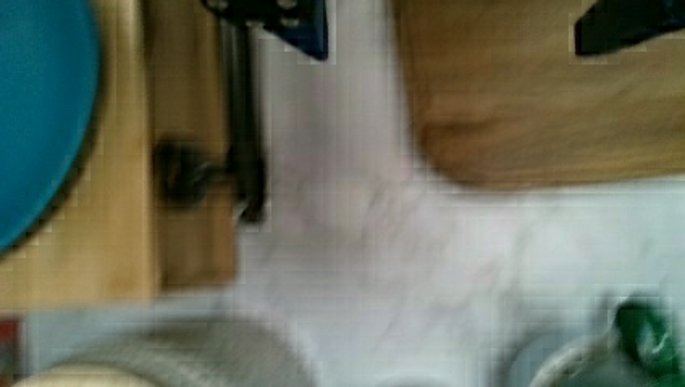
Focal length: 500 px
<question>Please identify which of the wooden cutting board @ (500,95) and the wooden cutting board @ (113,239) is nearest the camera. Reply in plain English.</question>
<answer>Going with the wooden cutting board @ (113,239).</answer>
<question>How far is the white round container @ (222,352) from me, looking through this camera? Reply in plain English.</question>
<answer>Its depth is about 0.293 meters.</answer>
